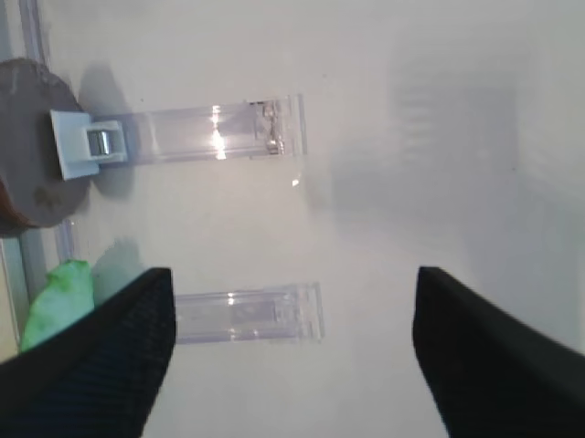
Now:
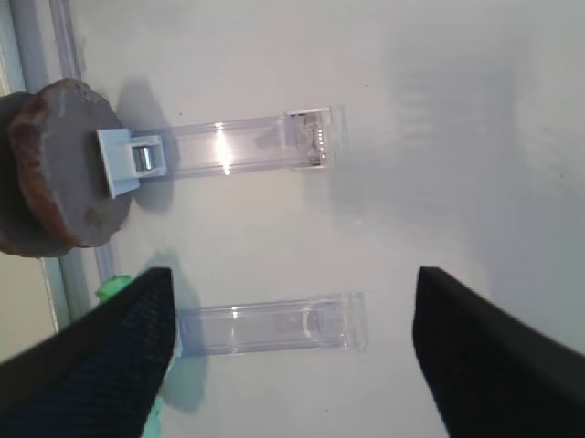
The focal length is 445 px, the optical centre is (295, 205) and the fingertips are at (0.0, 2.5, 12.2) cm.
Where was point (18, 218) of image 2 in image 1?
out of view
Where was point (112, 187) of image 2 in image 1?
[65, 169]
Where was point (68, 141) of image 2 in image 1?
[19, 121]
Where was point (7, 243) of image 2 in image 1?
out of view
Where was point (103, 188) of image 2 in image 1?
[56, 170]
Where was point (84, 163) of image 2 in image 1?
[36, 143]
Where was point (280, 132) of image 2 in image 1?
[239, 120]
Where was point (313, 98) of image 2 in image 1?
[273, 87]
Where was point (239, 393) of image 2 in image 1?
[194, 384]
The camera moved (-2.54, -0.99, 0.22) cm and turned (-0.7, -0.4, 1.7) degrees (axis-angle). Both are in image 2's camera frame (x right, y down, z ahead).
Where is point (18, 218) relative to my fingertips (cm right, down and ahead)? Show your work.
In image 1: out of view, so can't triangulate
Depth by eye ≈ 22.7 cm
Right of the camera ≈ -13.9 cm
Down from the camera ≈ 0.7 cm
Offset = (right, down, depth) - fingertips = (-13.9, 0.7, 22.7) - (0.0, 2.5, 12.2) = (-13.9, -1.8, 10.5) cm
Between the fingers? no
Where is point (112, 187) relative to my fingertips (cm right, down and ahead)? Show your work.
In image 1: (65, 169)
Lens distortion: small
Without the rotation = (65, 169) rotated by (0.7, 0.4, -1.7) degrees = (68, 170)
Shift in x = 68 - 112 = -44 px
Pixels from centre = 68 - 295 = -227 px
Depth = (focal length × move right - pixels from centre × move ahead) / shift = (445 × (-2.54) - (-227) × 0.22) / (-44) = (-1130.3 - (-49.94)) / (-44) = -1080.36 / (-44) = 24.6 cm
Right of the camera = (x - centre x) × depth / focal length = (112 - 295) × 24.6 / 445 = -10.1 cm
Down from the camera = (y - centre y) × depth / focal length = (187 - 205) × 24.6 / 445 = -1.0 cm
Offset = (right, down, depth) - fingertips = (-10.1, -1.0, 24.6) - (0.0, 2.5, 12.2) = (-10.1, -3.5, 12.4) cm
Between the fingers? no
